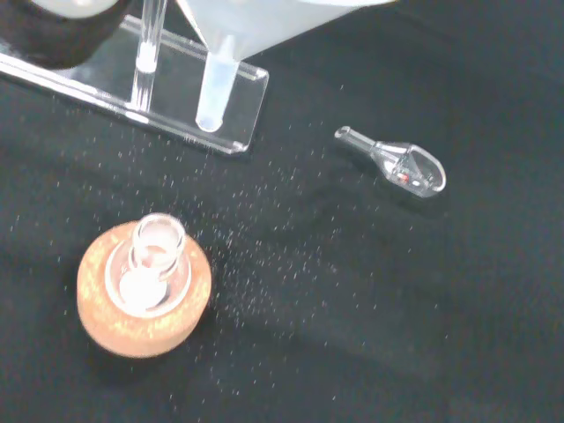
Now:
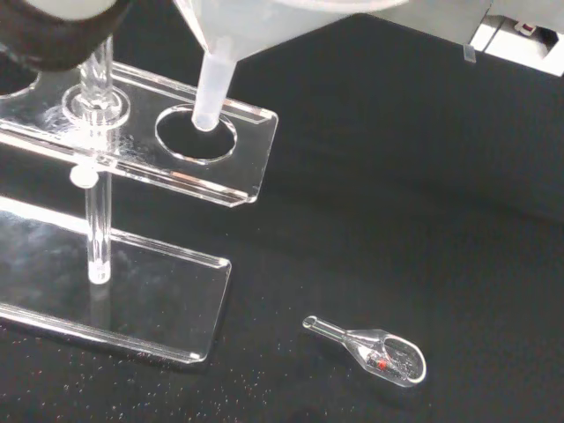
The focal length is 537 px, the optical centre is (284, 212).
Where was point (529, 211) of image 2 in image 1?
[543, 72]
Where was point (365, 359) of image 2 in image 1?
[389, 171]
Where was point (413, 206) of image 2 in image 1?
[438, 53]
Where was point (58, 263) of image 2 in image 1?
[105, 50]
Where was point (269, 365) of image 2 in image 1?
[303, 164]
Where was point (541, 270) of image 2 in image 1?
[551, 123]
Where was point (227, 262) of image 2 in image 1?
[265, 73]
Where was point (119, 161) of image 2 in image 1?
out of view
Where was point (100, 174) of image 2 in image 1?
out of view
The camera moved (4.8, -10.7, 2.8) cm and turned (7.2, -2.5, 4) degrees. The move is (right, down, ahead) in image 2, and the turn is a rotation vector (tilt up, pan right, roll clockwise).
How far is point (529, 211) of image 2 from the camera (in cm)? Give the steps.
Match in image 1: (543, 72)
Lens distortion: small
Corrected for the turn = (543, 72) rotated by (-7.2, 2.5, -4) degrees = (557, 122)
Shift in y = 122 - 211 = -89 px
Pixels from centre = 122 - 212 = -90 px
Depth = (focal length * move down - pixels from centre * move ahead) / shift = (537 * (-10.7) - (-90) * 2.8) / (-89) = (-5745.9 - (-252)) / (-89) = -5493.9 / (-89) = 61.7 cm
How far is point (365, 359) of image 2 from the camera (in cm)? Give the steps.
Match in image 1: (389, 171)
Lens distortion: small
Corrected for the turn = (389, 171) rotated by (-7.2, 2.5, -4) degrees = (412, 230)
Shift in y = 230 - 359 = -129 px
Pixels from centre = 230 - 212 = 18 px
Depth = (focal length * move down - pixels from centre * move ahead) / shift = (537 * (-10.7) - 18 * 2.8) / (-129) = (-5745.9 - 50.4) / (-129) = -5796.3 / (-129) = 44.9 cm
